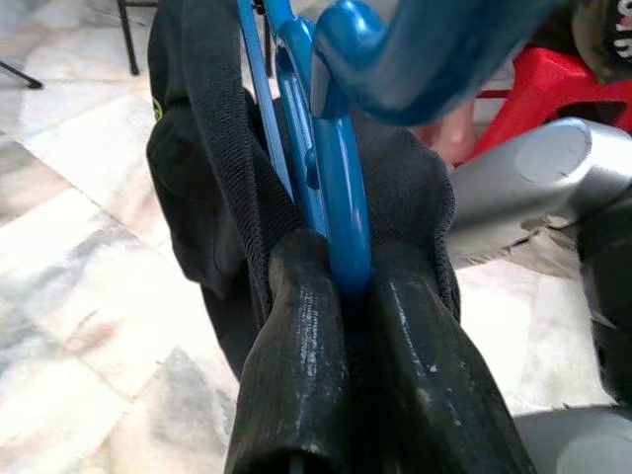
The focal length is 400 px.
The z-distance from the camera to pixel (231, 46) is 132 mm.
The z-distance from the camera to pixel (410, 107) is 69 mm.
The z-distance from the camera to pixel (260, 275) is 100 mm.
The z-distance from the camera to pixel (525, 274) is 1157 mm.
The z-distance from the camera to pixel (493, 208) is 311 mm.
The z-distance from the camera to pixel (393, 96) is 69 mm.
